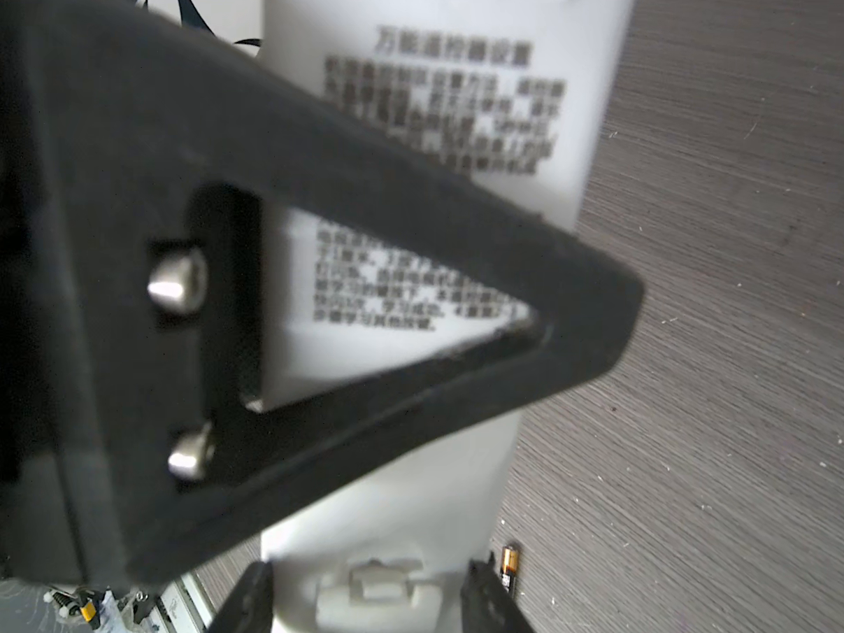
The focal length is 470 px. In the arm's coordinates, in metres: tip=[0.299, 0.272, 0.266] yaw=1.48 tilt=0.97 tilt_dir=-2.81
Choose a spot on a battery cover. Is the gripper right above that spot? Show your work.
Battery cover: pixel (382, 578)
Spot straight below the gripper: (367, 584)
Offset right in the picture ~ 0.007 m
Offset up in the picture ~ 0.002 m
Picture right, in the arm's axes = (cos(yaw), sin(yaw)) = (cos(1.48), sin(1.48)) = (0.091, 0.996)
Picture up, in the arm's axes = (-sin(yaw), cos(yaw)) = (-0.996, 0.091)
Move = offset right * picture right + offset up * picture up = 0.007 * (0.091, 0.996) + 0.002 * (-0.996, 0.091) = (-0.001, 0.007) m
New position = tip + move = (0.299, 0.272) + (-0.001, 0.007) = (0.298, 0.279) m
Length of the move = sqrt((-0.001)**2 + 0.007**2) = 0.007 m
Lined up (within 0.02 m)? 0.007 < 0.02, so yes
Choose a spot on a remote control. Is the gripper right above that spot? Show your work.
Remote control: pixel (455, 75)
Spot straight below the gripper: (367, 584)
Offset right in the picture ~ 0.042 m
Offset up in the picture ~ 0.059 m
Picture right, in the arm's axes = (cos(yaw), sin(yaw)) = (cos(1.48), sin(1.48)) = (0.091, 0.996)
Picture up, in the arm's axes = (-sin(yaw), cos(yaw)) = (-0.996, 0.091)
Move = offset right * picture right + offset up * picture up = 0.042 * (0.091, 0.996) + 0.059 * (-0.996, 0.091) = (-0.055, 0.047) m
New position = tip + move = (0.299, 0.272) + (-0.055, 0.047) = (0.244, 0.319) m
Length of the move = sqrt((-0.055)**2 + 0.047**2) = 0.072 m
Lined up (within 0.02 m)? 0.072 >= 0.02, so no
